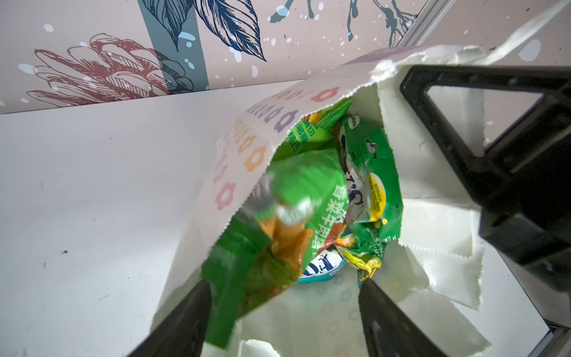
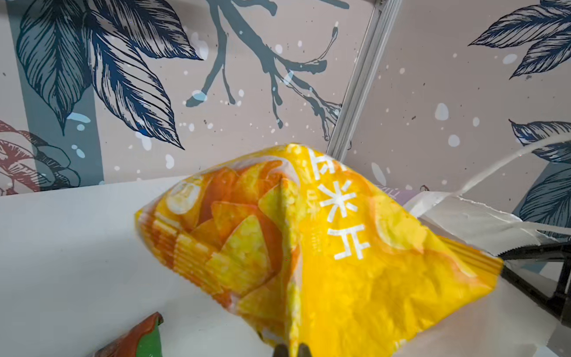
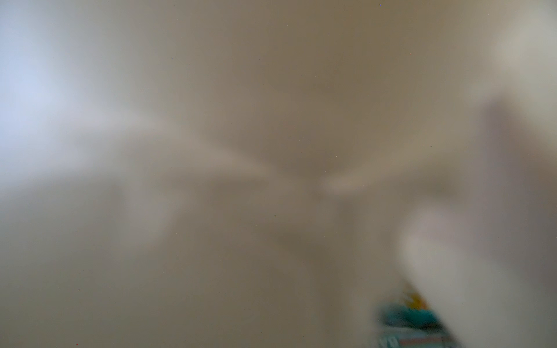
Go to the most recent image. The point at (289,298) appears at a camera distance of 153mm.
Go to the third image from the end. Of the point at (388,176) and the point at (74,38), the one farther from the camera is the point at (74,38).
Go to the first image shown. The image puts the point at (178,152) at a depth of 392mm.
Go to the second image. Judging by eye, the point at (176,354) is 313mm from the camera.
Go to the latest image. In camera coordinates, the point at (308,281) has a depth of 157mm.
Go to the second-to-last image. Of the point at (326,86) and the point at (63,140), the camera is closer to the point at (63,140).
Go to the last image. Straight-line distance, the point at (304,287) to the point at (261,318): 100mm.
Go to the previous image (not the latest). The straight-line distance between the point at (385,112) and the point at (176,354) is 637mm.
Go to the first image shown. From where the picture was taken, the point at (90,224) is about 313mm away.
